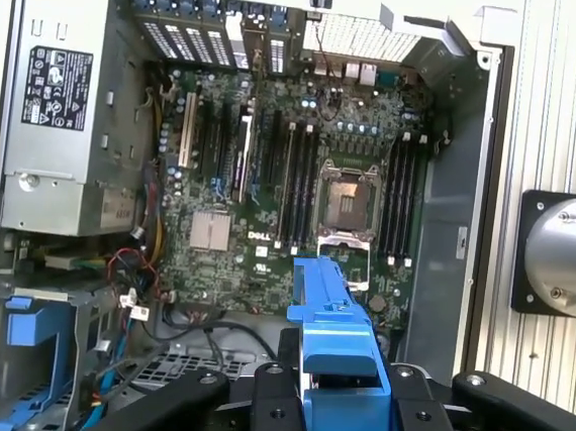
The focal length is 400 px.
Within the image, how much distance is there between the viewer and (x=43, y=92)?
12.91 inches

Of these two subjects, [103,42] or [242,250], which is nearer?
[103,42]

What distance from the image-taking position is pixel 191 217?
477mm

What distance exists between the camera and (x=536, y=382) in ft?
1.688

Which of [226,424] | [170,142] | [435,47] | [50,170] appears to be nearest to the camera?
[226,424]

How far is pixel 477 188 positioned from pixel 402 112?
164mm

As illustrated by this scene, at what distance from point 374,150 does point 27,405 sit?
0.441 meters

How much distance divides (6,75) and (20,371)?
26.8 cm

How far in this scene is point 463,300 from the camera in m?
0.345

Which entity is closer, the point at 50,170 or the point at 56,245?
the point at 50,170

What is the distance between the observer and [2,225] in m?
0.327

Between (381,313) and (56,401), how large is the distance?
1.166 feet

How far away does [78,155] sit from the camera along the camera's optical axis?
1.081ft

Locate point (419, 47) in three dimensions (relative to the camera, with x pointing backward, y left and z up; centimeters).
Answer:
(-38.2, -12.6, 16.0)

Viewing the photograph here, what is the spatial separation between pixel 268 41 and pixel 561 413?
0.381m

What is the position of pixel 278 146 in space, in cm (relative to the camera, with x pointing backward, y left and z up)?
(-47.9, 1.1, 8.2)

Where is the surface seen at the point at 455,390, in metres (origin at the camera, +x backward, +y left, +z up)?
(-0.111, -0.047, -0.050)

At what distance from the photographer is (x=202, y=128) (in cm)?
47.5

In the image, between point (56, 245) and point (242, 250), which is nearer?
point (56, 245)

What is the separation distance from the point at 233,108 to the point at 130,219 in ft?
0.574

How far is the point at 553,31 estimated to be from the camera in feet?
1.722

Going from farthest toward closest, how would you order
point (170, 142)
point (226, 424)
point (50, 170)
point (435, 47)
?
1. point (170, 142)
2. point (435, 47)
3. point (50, 170)
4. point (226, 424)

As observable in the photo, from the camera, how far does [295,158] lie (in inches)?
18.86
